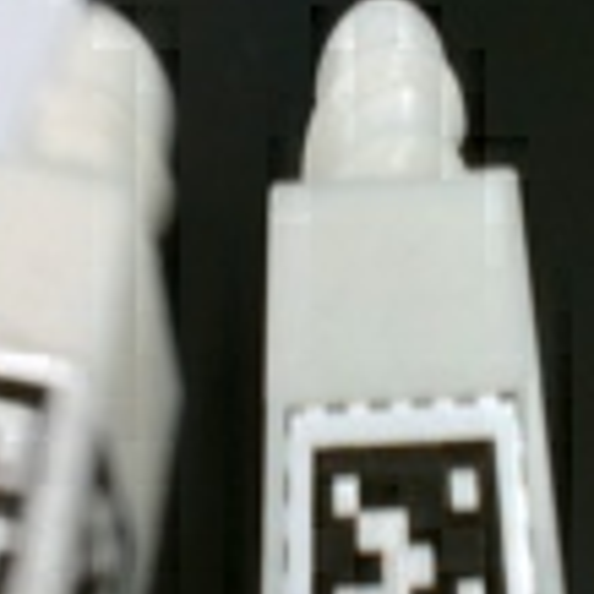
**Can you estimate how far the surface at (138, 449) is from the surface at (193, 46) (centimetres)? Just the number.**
6.7

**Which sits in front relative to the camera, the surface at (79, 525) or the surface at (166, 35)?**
surface at (79, 525)

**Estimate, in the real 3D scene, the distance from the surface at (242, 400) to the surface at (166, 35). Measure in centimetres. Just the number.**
5.7

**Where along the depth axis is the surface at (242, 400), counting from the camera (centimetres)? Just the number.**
15.2

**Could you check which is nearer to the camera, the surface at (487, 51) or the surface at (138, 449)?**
surface at (138, 449)

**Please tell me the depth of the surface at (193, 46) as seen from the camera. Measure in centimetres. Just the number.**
18.6

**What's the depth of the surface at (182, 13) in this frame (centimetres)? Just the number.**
19.0

